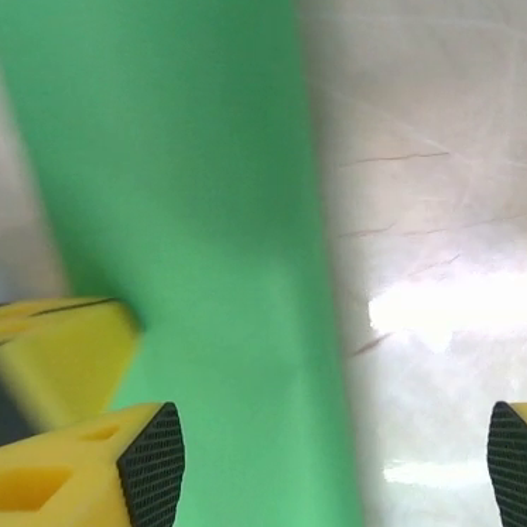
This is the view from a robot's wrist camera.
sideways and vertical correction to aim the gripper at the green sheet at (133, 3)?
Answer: Before approaching the green sheet, the arm must first move 4.4 cm to the left and 6.2 cm up.
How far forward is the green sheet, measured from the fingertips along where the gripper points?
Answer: The along-axis distance from the fingertips to the green sheet works out to 6.0 cm.
